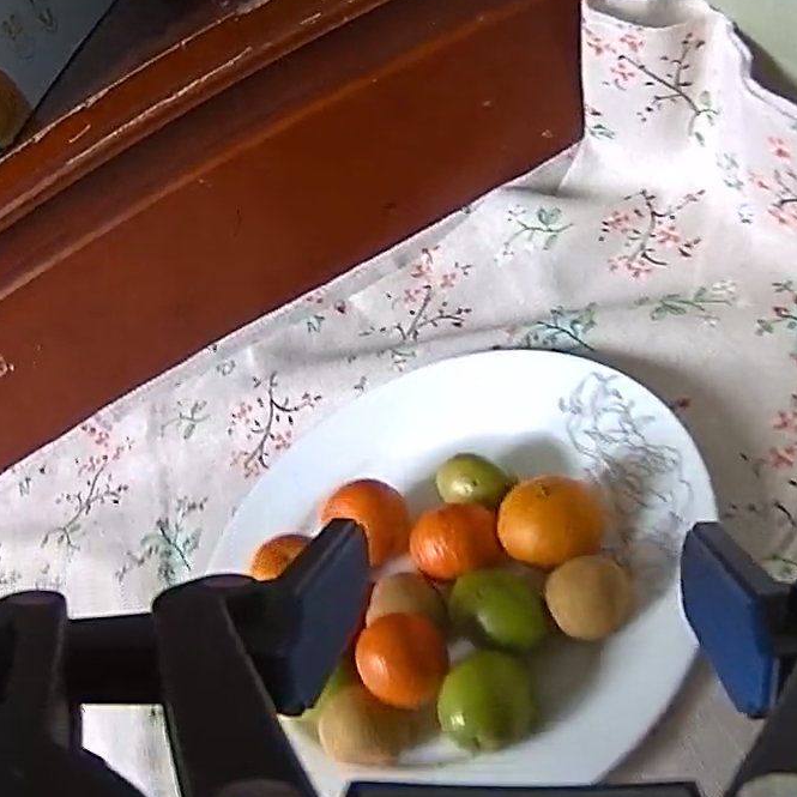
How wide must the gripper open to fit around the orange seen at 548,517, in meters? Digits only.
0.035

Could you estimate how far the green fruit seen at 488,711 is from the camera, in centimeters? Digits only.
24.7

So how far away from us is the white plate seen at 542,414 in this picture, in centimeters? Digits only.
34.8

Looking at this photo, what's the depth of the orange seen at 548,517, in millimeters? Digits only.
287

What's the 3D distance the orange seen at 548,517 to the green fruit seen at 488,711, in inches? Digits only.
2.7

